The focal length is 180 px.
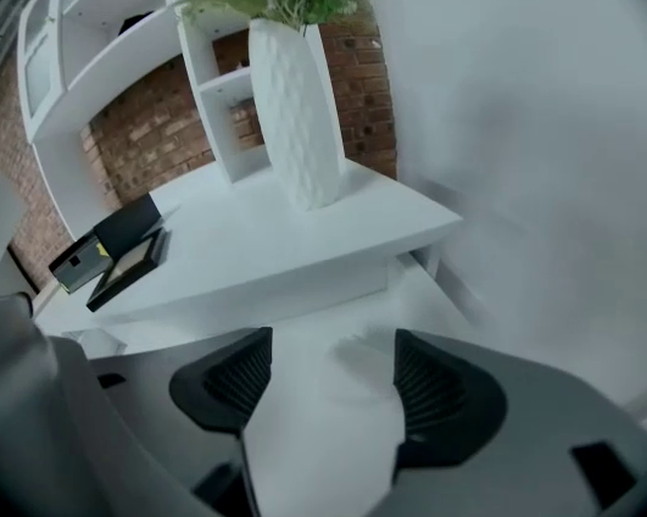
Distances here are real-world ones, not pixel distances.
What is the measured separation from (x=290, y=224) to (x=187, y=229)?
0.20 m

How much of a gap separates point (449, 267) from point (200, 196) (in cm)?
83.3

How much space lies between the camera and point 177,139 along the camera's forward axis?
0.51 meters

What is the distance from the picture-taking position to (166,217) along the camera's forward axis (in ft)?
1.25

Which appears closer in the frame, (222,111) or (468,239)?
(222,111)

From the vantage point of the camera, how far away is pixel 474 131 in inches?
11.94

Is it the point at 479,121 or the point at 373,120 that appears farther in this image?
the point at 373,120

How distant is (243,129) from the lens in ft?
1.78

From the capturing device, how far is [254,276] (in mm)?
128

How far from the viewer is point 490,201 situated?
347 millimetres

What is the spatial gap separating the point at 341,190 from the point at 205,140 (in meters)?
0.66

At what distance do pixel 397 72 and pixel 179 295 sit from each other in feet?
2.72

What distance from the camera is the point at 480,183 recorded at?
1.165ft

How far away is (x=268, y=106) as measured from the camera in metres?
0.12

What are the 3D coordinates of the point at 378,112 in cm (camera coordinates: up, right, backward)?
(56.4, 21.4, -57.5)

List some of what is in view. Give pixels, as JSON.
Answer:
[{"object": "pale drawer floor", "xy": [324, 440]}]

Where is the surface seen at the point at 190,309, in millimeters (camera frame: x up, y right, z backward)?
(-43, -108, -132)

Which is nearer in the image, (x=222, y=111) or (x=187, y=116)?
(x=222, y=111)
